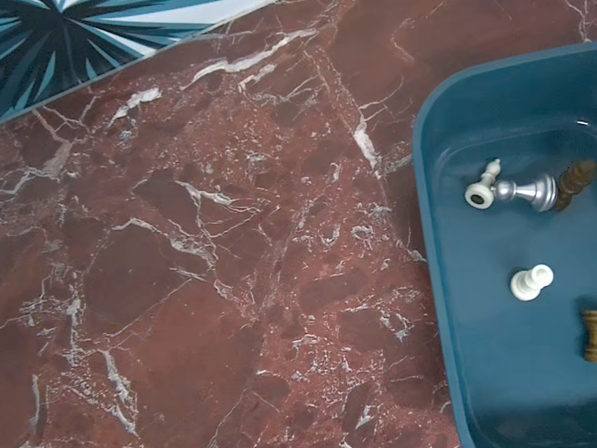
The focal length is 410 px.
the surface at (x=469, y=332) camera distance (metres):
0.274
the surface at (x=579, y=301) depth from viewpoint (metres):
0.264
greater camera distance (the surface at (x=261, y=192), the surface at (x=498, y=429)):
surface at (x=261, y=192)
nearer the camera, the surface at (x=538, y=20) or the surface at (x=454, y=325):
surface at (x=454, y=325)
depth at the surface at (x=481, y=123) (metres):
0.303
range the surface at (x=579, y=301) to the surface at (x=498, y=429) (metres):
0.098
